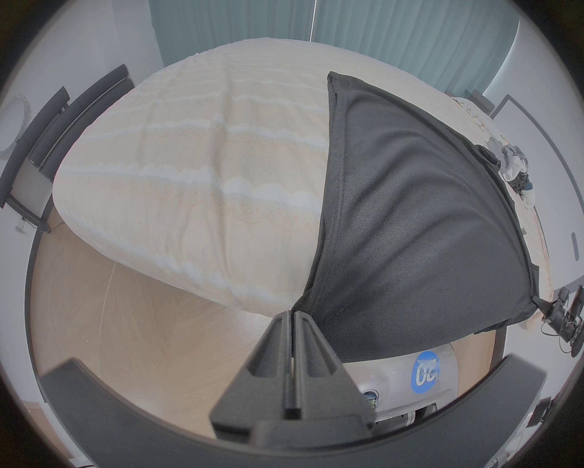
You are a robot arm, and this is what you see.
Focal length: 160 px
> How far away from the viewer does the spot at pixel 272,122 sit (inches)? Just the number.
6.0
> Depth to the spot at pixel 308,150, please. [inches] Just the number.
5.6
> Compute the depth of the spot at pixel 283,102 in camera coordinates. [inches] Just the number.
6.9
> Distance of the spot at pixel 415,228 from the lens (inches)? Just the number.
4.8
